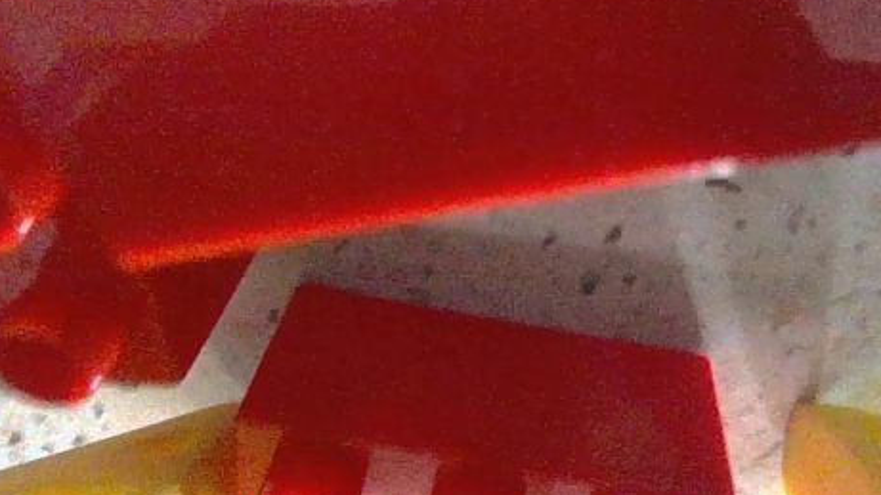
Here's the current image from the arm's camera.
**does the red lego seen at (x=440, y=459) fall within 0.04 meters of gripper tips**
yes

